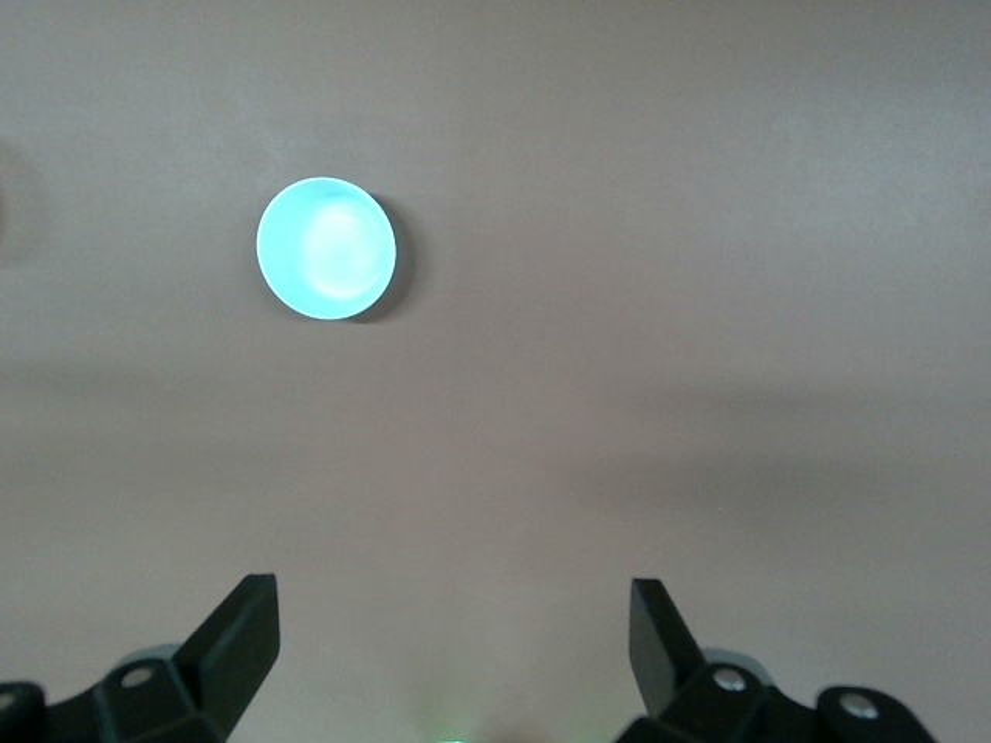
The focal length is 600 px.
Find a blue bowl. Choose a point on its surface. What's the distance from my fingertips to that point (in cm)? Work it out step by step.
Where the fingertips would meet: pixel (459, 592), depth: about 16.4 cm
Blue bowl: pixel (325, 248), depth: about 55.1 cm
Ahead = object depth - fingertip depth = 55.1 - 16.4 = 38.7 cm
Right of the fingertips: about -14.9 cm
Down from the fingertips: about -17.5 cm
Straight-line distance = sqrt(ahead^2 + right^2 + down^2) = sqrt(38.7^2 + (-14.9)^2 + (-17.5)^2) = 45.0 cm
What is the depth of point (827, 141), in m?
0.53
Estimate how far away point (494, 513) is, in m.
0.60
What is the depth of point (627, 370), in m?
0.57
